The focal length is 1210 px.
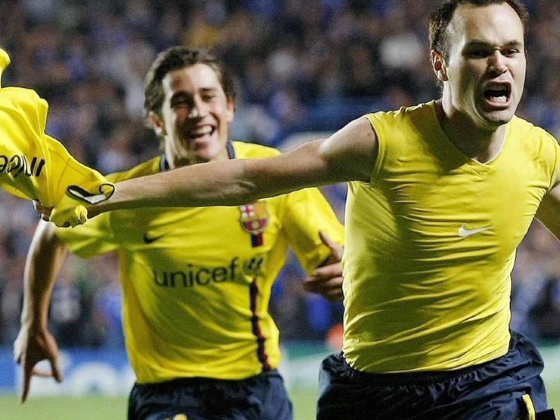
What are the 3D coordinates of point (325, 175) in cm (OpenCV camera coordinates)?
(15, -11, 400)

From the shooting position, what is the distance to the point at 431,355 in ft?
13.9

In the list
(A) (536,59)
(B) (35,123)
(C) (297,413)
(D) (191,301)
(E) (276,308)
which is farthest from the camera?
(A) (536,59)

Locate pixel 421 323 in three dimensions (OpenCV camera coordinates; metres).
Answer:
(0.50, 0.40, 4.22)

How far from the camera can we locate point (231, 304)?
5.24 metres

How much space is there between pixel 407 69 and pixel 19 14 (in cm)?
727

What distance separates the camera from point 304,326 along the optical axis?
14.6 meters

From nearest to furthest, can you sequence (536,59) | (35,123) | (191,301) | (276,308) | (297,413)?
(35,123) → (191,301) → (297,413) → (276,308) → (536,59)

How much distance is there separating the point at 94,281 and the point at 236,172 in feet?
37.8

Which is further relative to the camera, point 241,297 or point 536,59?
point 536,59

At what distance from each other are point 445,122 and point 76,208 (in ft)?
4.34

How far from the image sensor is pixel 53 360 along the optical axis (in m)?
5.47

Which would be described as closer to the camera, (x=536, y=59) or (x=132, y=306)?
(x=132, y=306)

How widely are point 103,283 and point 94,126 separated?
370 centimetres

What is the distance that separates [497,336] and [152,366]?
1.58 meters

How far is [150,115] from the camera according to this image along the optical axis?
5757mm

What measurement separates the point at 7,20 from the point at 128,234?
16730 millimetres

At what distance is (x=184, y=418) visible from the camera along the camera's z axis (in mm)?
4981

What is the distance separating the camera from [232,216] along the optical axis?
207 inches

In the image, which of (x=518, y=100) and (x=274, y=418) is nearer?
(x=518, y=100)

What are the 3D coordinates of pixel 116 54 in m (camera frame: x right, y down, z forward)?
(-2.71, -2.58, 20.03)

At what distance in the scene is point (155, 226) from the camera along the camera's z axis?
5.25 m

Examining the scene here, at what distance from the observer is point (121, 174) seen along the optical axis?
5.39m
